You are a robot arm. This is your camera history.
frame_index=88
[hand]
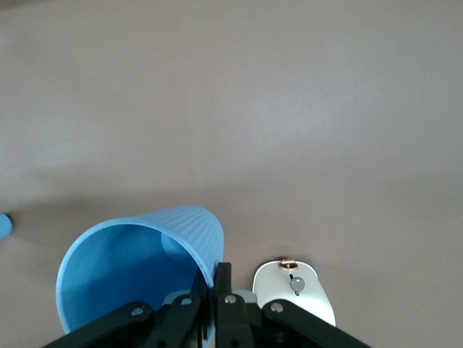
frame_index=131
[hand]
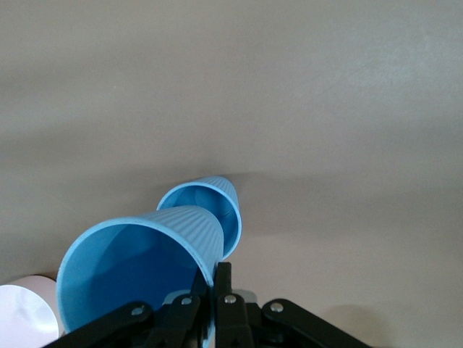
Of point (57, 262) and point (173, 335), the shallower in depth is point (173, 335).
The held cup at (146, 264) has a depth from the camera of 208 millimetres.
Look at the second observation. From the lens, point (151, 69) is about 347 millimetres away.
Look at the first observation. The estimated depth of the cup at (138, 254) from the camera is 208 millimetres.
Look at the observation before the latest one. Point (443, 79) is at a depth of 549 millimetres.
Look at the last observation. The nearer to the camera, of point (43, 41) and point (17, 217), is point (43, 41).
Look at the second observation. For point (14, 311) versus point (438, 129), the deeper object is point (14, 311).
